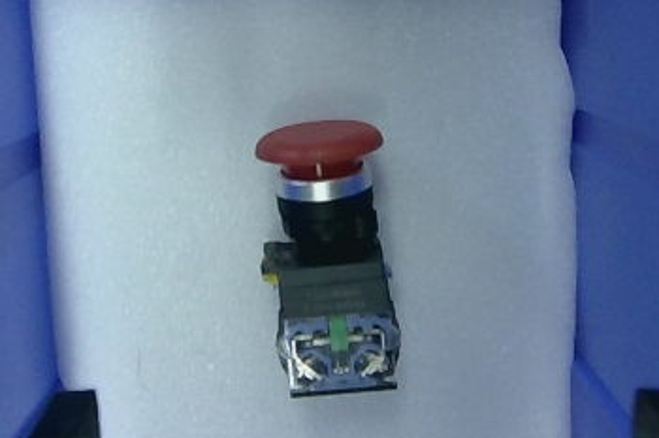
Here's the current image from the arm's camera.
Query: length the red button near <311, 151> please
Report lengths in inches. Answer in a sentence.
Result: The overall length of the red button near <311, 151> works out to 1.4in.
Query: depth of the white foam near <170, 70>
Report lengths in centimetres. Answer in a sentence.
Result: The estimated depth of the white foam near <170, 70> from the camera is 28.2cm.
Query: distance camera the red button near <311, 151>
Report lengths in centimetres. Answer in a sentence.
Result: In camera coordinates, the red button near <311, 151> has a depth of 24.7cm.
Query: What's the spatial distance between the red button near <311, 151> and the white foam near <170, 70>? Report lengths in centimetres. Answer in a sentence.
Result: The straight-line distance between the red button near <311, 151> and the white foam near <170, 70> is 6.2cm.
